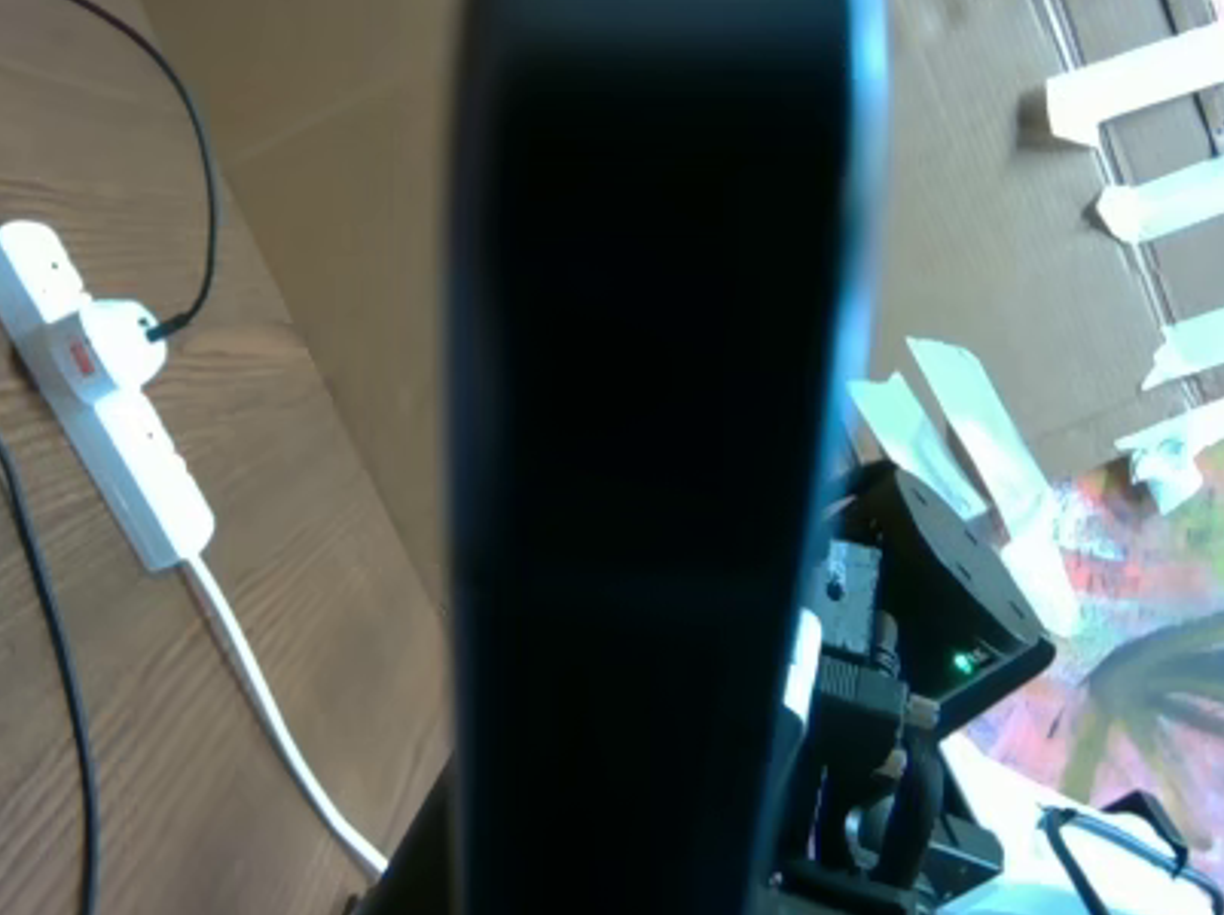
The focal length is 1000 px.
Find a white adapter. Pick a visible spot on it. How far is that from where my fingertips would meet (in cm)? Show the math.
Where the fingertips would meet: at (519, 785), depth ≈ 9.5 cm
White adapter: at (90, 355), depth ≈ 51.6 cm
Ahead = object depth − fingertip depth = 51.6 − 9.5 = 42.1 cm
Right of the fingertips ≈ -22.8 cm
Down from the fingertips ≈ -7.5 cm
Straight-line distance = √(ahead² + right² + down²) = √(42.1² + (-22.8)² + (-7.5)²) = 48.5 cm
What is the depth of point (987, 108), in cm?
86.5
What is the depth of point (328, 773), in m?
0.657
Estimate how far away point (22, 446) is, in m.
0.503
